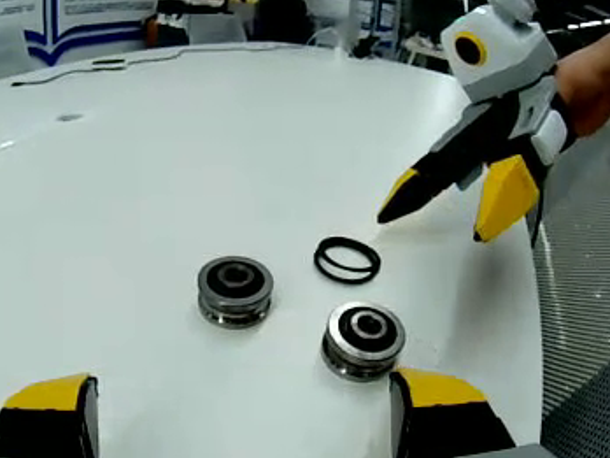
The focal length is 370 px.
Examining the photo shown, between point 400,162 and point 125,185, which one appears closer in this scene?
point 125,185

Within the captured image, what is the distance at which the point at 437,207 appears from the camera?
355 millimetres

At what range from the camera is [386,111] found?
66.9 cm

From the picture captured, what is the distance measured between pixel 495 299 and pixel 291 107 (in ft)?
1.527

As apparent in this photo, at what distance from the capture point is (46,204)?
0.839ft

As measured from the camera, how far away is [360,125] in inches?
21.98

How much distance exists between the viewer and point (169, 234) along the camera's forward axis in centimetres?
25.4

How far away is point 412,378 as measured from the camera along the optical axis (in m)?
0.107

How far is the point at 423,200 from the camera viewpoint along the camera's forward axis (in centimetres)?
29.2

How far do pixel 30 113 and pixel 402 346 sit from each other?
61.3cm

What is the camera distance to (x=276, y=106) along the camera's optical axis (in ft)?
1.935

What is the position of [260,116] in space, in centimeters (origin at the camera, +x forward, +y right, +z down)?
(52.9, -6.4, -16.6)

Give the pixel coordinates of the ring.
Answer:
[349,258]

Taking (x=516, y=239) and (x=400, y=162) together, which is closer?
(x=516, y=239)

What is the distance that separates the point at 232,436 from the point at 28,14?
241.3 cm

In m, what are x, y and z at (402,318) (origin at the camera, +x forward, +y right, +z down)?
(0.220, 0.061, 0.055)

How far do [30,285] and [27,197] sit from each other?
0.410 ft
